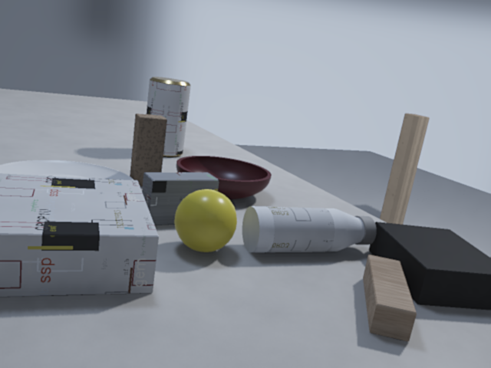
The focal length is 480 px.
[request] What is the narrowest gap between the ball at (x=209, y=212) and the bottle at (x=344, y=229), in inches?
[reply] 0.6 inches.
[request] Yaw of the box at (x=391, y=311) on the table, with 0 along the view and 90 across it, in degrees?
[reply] 8 degrees.
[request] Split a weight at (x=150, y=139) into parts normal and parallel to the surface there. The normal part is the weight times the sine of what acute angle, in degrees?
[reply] 0 degrees.
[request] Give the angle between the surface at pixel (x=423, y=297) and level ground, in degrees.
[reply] 90 degrees.
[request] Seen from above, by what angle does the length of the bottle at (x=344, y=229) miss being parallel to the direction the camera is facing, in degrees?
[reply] 67 degrees.
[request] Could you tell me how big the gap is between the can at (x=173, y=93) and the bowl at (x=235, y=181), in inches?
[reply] 4.4 inches.
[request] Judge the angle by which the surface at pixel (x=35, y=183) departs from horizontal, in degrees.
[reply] 0 degrees.
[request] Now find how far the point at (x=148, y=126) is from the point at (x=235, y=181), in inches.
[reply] 5.0 inches.
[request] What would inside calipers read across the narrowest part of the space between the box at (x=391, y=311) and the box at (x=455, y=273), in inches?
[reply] 0.2 inches.
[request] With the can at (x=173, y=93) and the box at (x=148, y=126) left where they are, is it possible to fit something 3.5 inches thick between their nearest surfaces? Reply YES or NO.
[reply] YES.
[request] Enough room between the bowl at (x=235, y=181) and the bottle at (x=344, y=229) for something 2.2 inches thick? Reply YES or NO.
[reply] YES.
